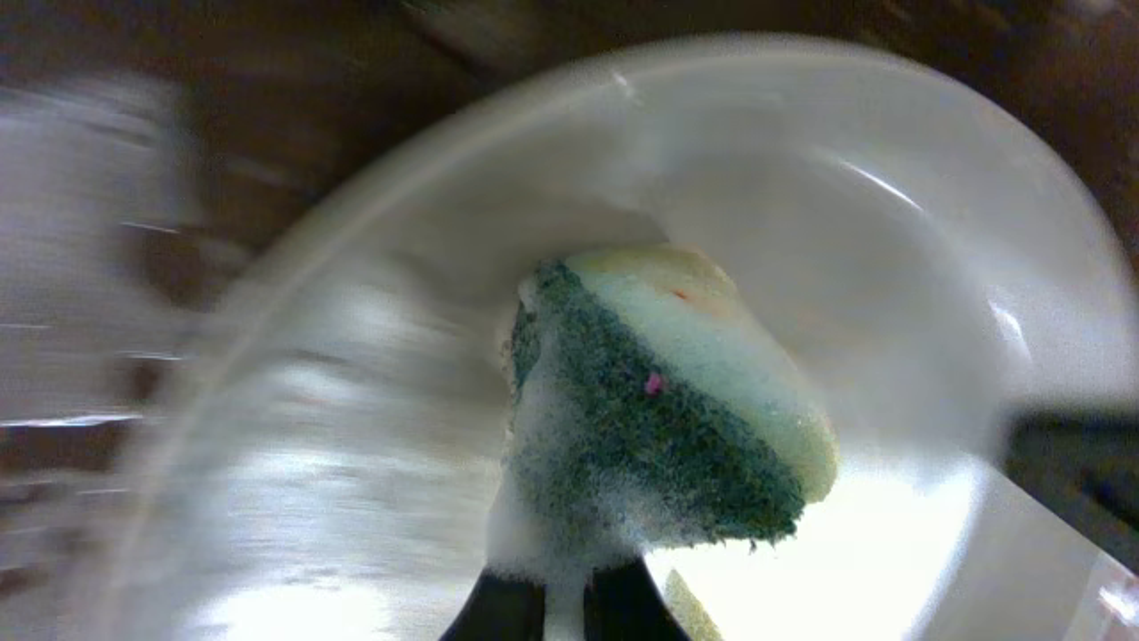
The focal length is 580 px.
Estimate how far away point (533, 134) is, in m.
0.081
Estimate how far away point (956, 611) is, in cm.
14.5
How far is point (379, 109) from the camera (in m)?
0.078
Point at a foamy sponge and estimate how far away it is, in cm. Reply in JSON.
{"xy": [670, 453], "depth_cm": 7.7}
